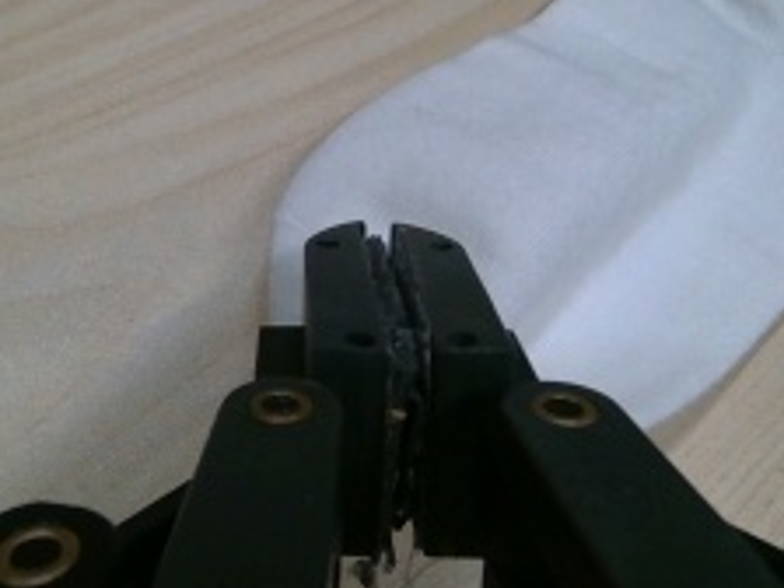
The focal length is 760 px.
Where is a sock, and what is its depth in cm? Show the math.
Location: (656, 148)
Edges: (498, 39), (743, 353)
Size in pixels = √((743 - 498)² + (353 - 39)²) = 398 px
True size ≈ 7.9 cm
Depth = focal length · true size / size in pixels = 760 · 7.9 / 398 = 15.1 cm
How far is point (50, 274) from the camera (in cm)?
12.0
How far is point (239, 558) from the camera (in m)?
0.053
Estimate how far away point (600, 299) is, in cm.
13.6
